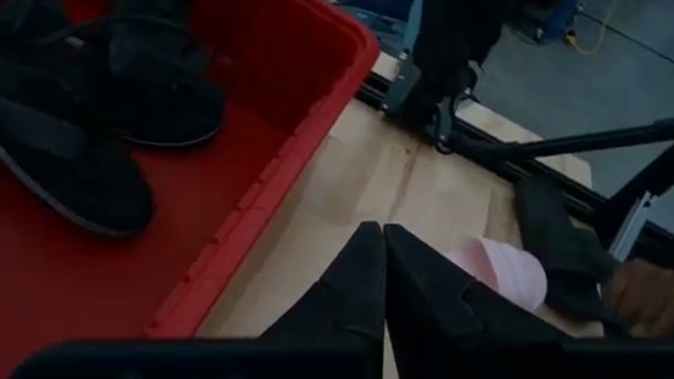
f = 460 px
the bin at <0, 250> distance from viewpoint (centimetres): 42.5
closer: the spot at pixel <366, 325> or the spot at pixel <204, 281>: spot at pixel <366, 325>
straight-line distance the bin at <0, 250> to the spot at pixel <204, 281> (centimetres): 27.0
